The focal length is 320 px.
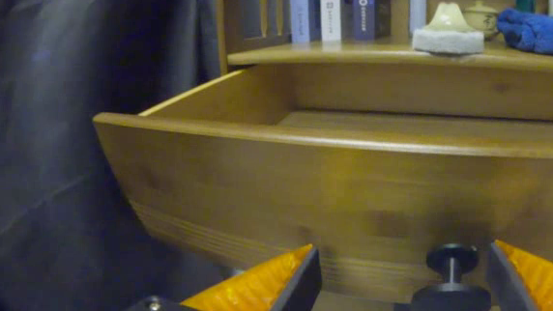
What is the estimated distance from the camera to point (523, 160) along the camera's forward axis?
0.097m

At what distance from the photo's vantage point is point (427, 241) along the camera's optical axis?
0.448ft

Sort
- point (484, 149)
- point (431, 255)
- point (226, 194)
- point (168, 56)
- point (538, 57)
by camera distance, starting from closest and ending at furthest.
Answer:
point (484, 149), point (431, 255), point (226, 194), point (538, 57), point (168, 56)

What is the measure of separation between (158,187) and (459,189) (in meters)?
0.199

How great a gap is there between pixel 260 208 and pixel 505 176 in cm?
12.6

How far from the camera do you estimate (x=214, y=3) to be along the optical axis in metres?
0.704

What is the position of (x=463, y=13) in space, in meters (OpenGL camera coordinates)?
(0.292, 0.279, -0.410)

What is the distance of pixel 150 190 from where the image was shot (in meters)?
0.233

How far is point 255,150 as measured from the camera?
0.157 meters

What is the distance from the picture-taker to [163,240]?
10.42 inches

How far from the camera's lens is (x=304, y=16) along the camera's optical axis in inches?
19.05

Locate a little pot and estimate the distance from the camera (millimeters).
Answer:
(481,17), 392 millimeters

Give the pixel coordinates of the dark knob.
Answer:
(451, 279)

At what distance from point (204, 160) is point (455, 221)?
13.7 cm

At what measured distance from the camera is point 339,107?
1.554ft

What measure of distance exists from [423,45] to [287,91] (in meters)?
0.247

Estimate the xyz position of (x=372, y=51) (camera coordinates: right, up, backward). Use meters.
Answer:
(0.095, 0.125, -0.304)

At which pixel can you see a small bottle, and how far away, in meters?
(419, 2), 0.447 meters

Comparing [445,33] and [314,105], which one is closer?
[445,33]

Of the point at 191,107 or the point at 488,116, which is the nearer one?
the point at 191,107

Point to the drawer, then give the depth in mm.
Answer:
[437, 197], 123 mm
